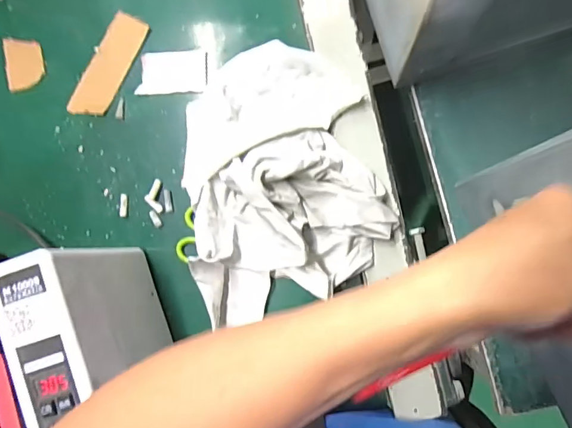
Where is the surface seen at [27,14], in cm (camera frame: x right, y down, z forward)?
(-27.6, -21.3, 48.5)

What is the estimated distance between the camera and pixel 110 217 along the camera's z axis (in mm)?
460

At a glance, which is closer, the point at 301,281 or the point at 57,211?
the point at 301,281

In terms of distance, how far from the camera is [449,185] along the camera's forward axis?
0.429 meters

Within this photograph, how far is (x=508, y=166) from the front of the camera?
0.972ft

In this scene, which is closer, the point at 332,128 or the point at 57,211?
the point at 332,128

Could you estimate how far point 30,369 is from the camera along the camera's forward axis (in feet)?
0.990

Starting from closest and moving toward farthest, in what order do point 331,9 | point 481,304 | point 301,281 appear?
point 481,304 < point 301,281 < point 331,9

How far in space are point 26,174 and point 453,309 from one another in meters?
0.477

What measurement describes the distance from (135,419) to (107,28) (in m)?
0.428

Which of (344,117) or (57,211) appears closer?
(344,117)

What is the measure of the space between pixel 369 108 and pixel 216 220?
18.4 cm

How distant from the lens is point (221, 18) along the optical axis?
1.509ft

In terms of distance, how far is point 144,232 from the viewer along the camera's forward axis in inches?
17.92

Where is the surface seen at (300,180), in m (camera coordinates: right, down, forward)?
(0.013, -0.030, 0.394)

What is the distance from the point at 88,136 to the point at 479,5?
38.5 cm

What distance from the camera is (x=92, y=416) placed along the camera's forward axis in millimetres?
179

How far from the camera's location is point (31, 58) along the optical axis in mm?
478

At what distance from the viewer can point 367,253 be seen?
408 millimetres

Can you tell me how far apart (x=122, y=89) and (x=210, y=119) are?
11.8 cm

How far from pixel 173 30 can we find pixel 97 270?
0.259 meters

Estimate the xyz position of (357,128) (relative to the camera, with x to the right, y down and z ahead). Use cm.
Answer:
(7.1, -8.4, 42.8)

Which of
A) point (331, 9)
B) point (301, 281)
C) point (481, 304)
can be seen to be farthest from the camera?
point (331, 9)
